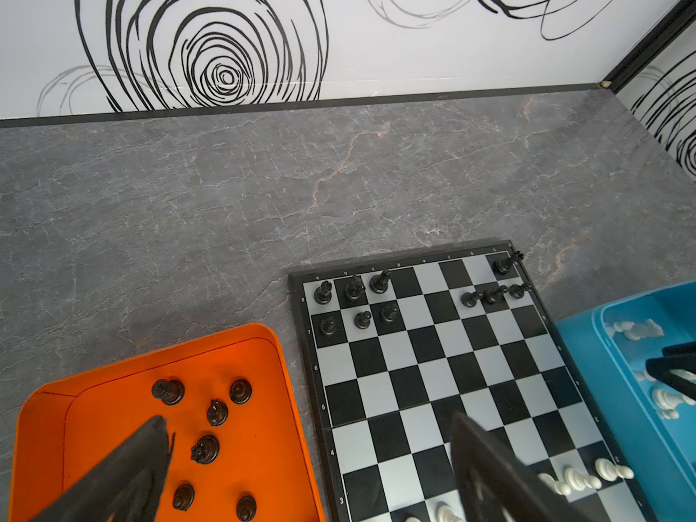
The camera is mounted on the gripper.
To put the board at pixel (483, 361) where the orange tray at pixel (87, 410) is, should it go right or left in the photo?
left

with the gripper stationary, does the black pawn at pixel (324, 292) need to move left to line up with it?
yes

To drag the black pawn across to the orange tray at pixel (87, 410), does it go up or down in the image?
down

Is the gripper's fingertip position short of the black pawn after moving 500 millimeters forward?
no

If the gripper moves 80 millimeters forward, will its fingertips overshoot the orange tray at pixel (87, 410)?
no

